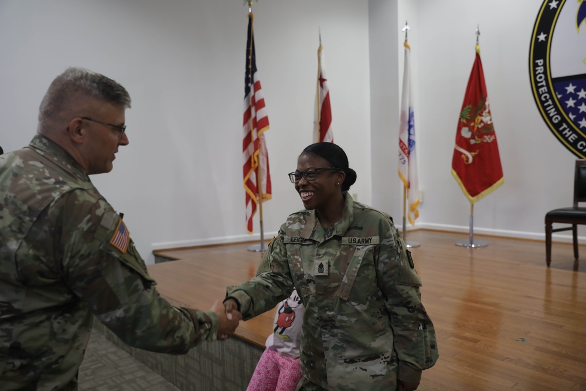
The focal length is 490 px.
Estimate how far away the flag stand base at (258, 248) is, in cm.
521.9
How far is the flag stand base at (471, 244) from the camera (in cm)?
522.3
